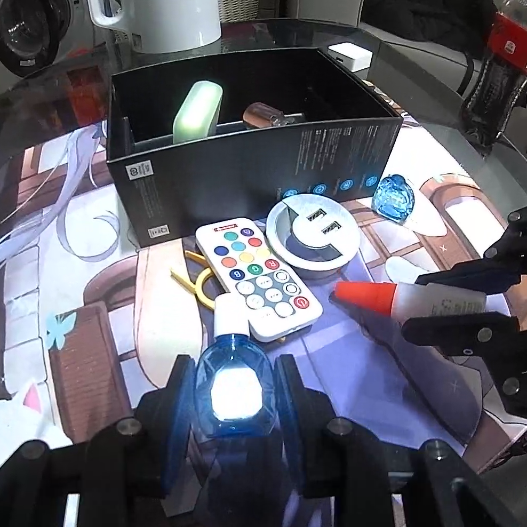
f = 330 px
Operator: Pulled directly away from the camera, would the blue bottle located at column 232, row 389 lead the way ahead of the remote located at column 256, row 279?
Robot: no
Operator: If you crop this photo a little at a time from the top edge, which of the remote located at column 256, row 279 or the blue bottle located at column 232, row 389 gets cut off first?
Robot: the remote
